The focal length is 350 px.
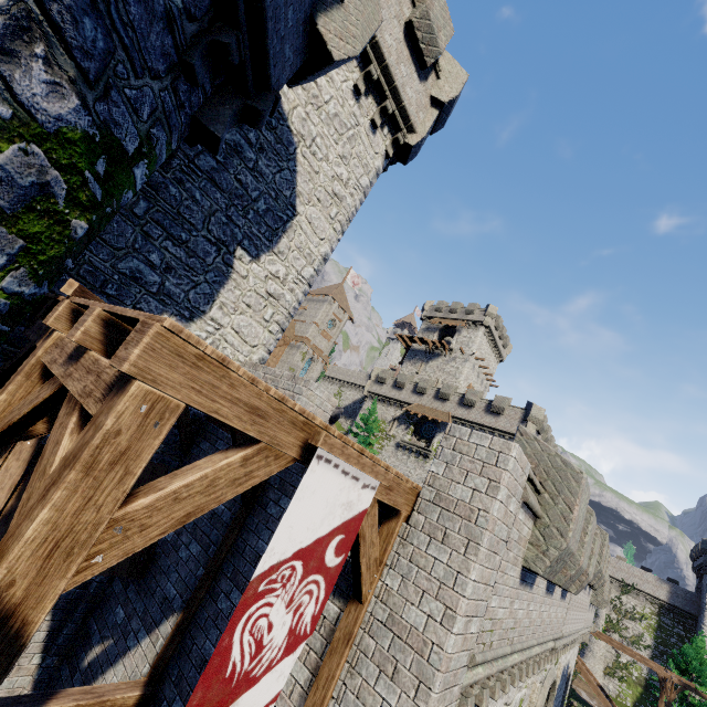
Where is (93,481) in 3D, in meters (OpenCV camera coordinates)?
(-1.48, 0.72, 2.01)

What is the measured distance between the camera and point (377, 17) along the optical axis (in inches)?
266

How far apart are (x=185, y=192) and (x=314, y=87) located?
15.4ft

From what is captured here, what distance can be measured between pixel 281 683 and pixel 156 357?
3.09 metres

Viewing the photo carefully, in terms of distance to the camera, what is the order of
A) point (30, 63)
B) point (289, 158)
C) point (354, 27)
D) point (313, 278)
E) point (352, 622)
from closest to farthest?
point (30, 63) → point (352, 622) → point (354, 27) → point (289, 158) → point (313, 278)

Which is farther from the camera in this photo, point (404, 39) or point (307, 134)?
point (404, 39)

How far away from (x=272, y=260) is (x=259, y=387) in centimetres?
693

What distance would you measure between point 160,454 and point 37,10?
279 inches

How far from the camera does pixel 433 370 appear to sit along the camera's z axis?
1970 inches

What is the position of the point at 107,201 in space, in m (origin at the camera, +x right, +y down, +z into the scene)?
(-3.15, -1.94, 4.52)

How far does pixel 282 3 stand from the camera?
4980 millimetres

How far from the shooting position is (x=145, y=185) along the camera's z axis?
6695 mm

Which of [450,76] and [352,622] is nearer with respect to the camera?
[352,622]

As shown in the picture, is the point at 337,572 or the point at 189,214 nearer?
the point at 337,572

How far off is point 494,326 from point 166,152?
51.2 m

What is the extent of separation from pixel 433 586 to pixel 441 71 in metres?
15.2

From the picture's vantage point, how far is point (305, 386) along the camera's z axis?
713 cm

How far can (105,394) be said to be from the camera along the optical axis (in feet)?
7.68

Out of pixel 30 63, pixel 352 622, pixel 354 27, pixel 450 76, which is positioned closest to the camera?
pixel 30 63

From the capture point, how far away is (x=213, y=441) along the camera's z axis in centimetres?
775

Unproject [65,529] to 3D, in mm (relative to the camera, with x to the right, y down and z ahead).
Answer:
(-1584, 970, 1946)

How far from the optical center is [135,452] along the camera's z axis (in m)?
2.15

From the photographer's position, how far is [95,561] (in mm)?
2100
